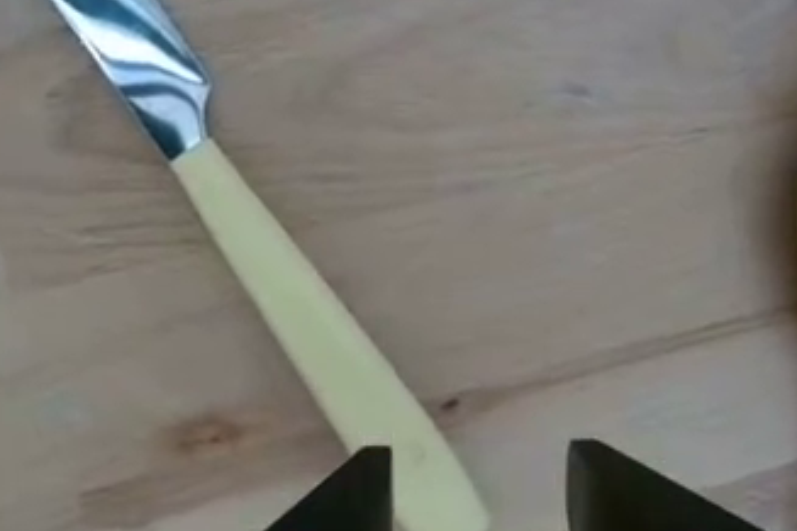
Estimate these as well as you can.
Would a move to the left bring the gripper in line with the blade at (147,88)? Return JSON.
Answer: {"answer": true}
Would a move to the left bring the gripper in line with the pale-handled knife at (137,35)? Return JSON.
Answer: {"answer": true}
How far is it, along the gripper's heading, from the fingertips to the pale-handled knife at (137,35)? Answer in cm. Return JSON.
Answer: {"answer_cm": 6.0}
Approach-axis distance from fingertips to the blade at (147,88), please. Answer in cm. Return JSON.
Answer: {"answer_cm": 6.0}
